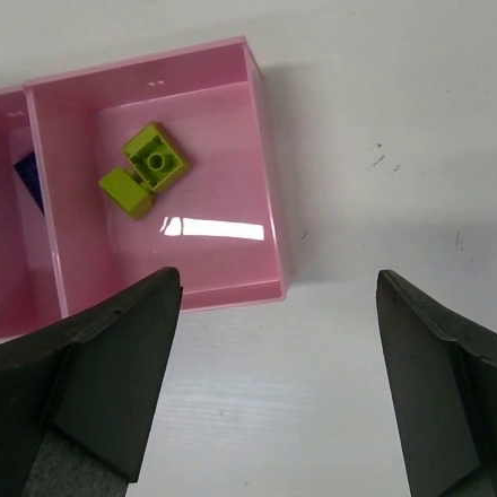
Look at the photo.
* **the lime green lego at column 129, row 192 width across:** 0.8 inches.
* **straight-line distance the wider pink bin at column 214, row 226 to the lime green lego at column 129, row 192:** 2.7 inches.
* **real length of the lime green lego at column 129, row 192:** 1.6 inches.
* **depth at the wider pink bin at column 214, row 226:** 13.8 inches.
